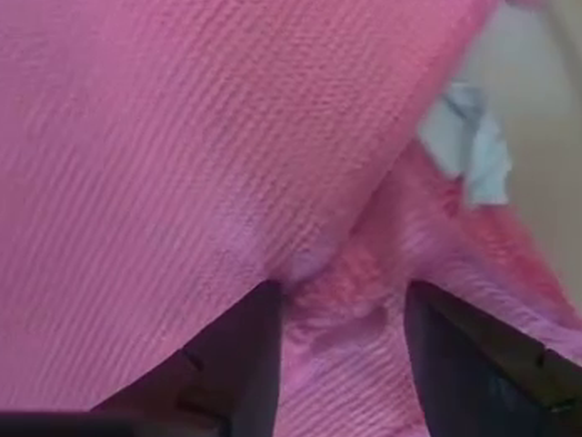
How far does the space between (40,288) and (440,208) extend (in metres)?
0.086

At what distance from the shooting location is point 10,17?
4.10 inches

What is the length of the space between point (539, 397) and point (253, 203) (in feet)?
0.206

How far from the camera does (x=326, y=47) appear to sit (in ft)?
0.330

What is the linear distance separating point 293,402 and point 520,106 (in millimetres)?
78

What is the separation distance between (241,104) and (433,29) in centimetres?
3.8

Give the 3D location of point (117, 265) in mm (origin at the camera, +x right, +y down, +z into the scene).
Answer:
(-36, 10, 114)

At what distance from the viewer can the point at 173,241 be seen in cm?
11.2

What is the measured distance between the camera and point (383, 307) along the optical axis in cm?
11.2

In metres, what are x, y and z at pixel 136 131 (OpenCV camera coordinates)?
(-0.031, -0.017, 0.107)

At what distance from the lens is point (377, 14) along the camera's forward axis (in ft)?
0.323

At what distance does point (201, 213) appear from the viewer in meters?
0.109

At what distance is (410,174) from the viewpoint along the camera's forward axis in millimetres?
105

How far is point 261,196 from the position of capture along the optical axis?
10.7 centimetres
